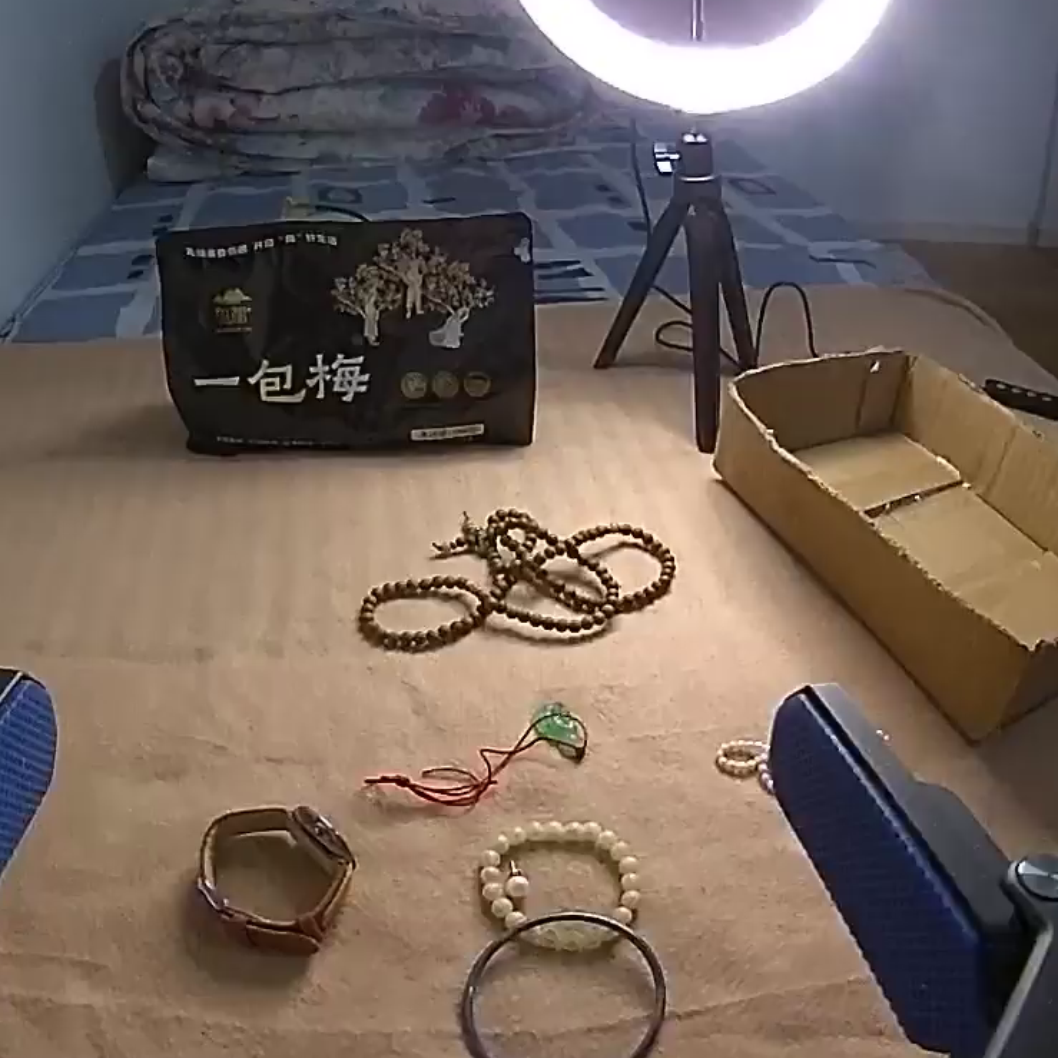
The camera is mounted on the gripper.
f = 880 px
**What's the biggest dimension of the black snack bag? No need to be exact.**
234 millimeters

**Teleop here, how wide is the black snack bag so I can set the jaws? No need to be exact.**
142 millimeters

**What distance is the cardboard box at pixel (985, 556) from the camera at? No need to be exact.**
428 millimeters

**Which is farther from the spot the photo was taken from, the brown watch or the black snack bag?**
the black snack bag

